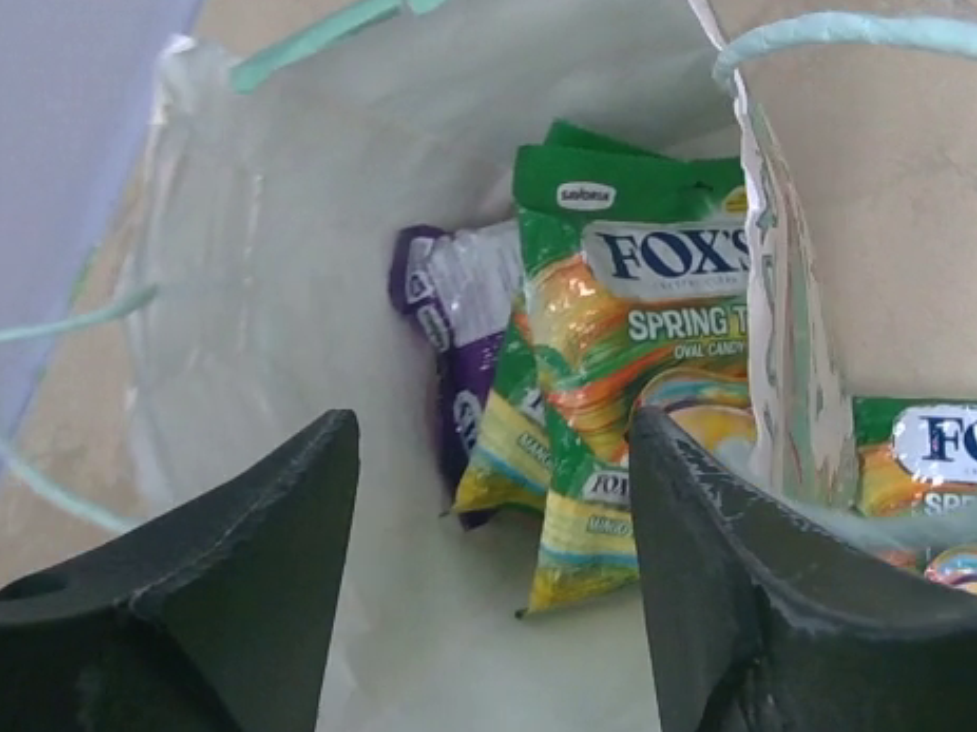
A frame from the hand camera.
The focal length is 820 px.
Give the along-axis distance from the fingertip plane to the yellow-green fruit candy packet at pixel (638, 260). roughly 4.5in
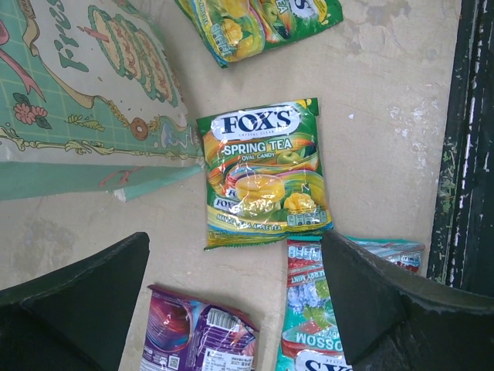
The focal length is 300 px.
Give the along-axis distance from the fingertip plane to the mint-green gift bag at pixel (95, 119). roughly 3.8in
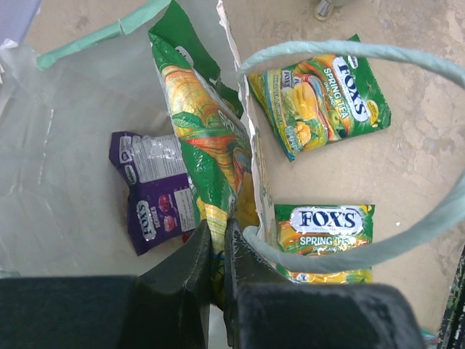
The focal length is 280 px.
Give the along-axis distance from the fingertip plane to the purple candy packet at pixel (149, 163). roughly 5.6in
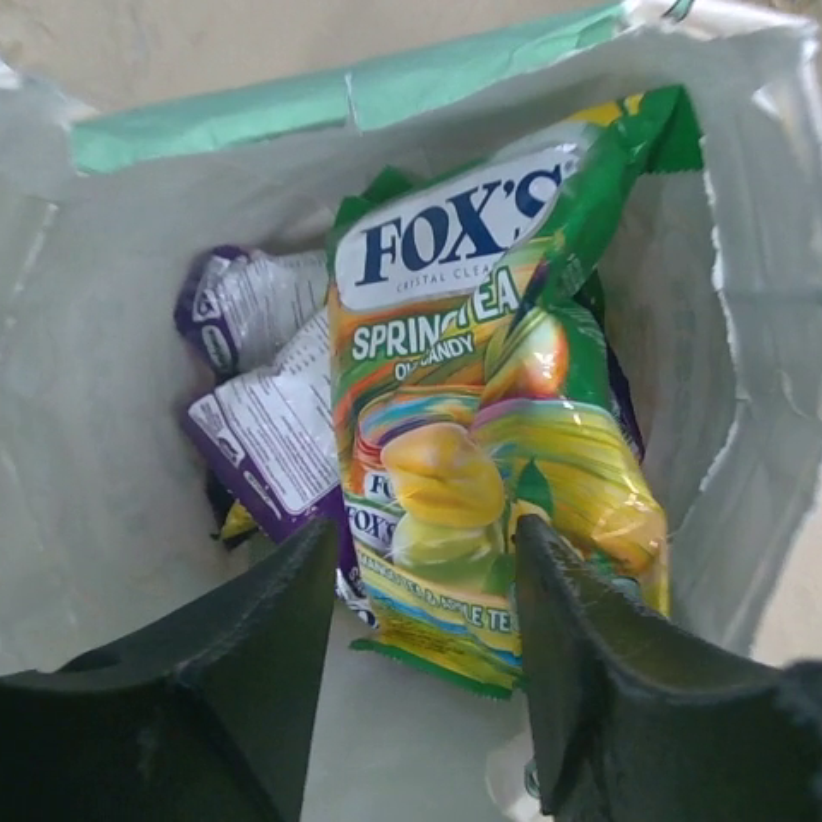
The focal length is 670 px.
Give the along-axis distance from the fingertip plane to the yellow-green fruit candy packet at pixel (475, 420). roughly 1.2in
